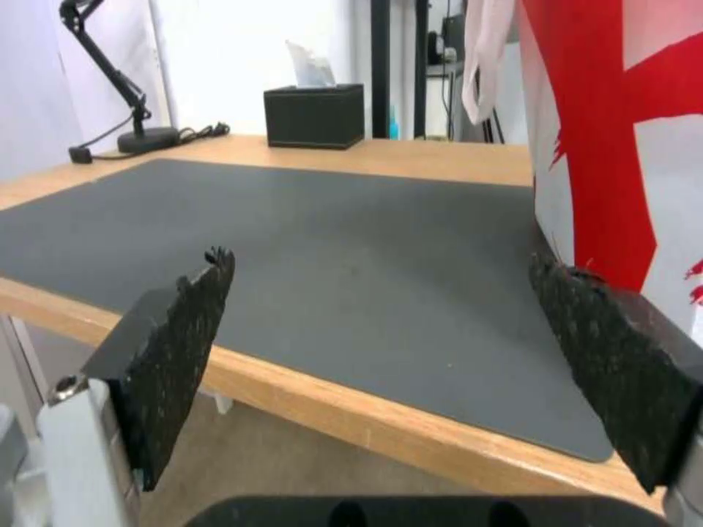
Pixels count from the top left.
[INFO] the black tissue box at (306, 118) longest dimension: 0.225 m
